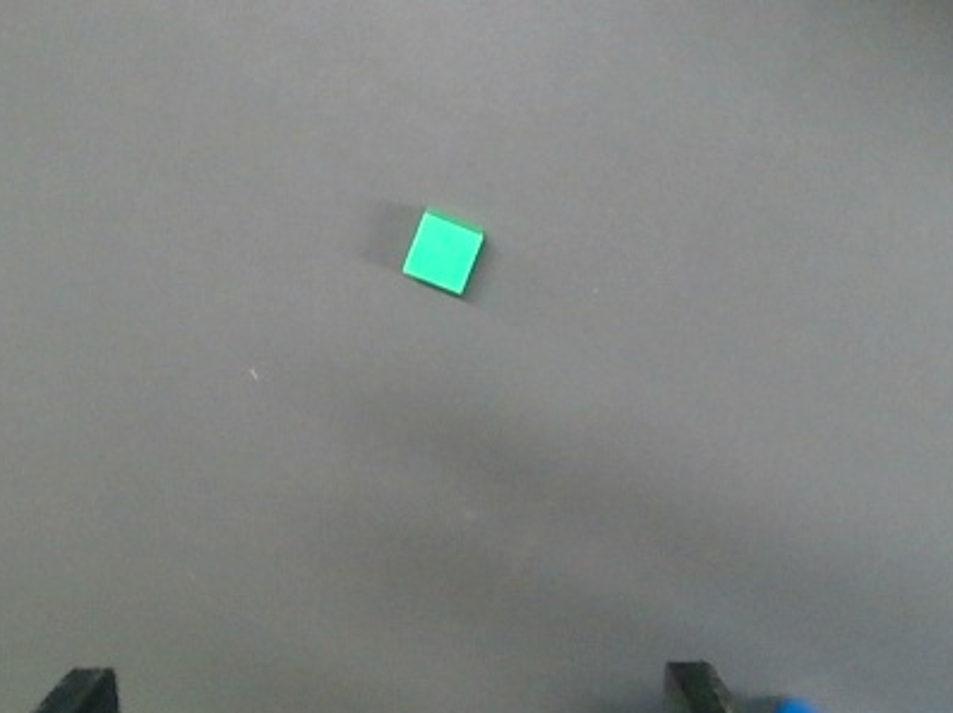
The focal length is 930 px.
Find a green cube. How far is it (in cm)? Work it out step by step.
Position in the image: (442, 250)
Edges: (431, 285), (455, 222)
Apparent size = sqrt((455 - 431)^2 + (285 - 222)^2) = 67 px
Physical size: about 3.7 cm
Distance = focal length * physical size / apparent size = 930 * 3.7 / 67 = 51.4 cm
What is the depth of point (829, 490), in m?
0.57
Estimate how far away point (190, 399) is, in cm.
57.2
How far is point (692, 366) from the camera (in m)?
0.56
